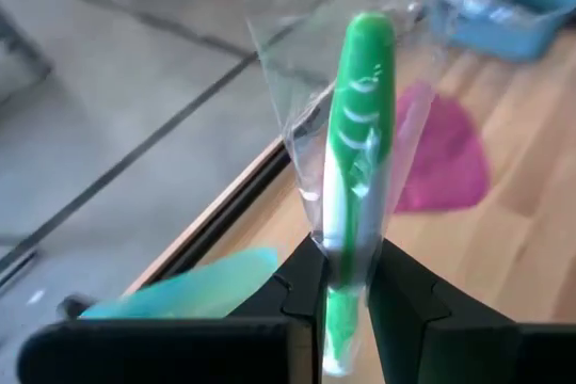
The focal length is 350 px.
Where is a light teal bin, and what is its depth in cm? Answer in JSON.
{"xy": [518, 43], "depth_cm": 48.3}
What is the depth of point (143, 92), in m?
2.17
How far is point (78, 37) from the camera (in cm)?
273.8
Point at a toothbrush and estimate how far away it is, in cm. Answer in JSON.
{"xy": [362, 107], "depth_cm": 7.4}
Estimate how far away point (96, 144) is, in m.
1.90
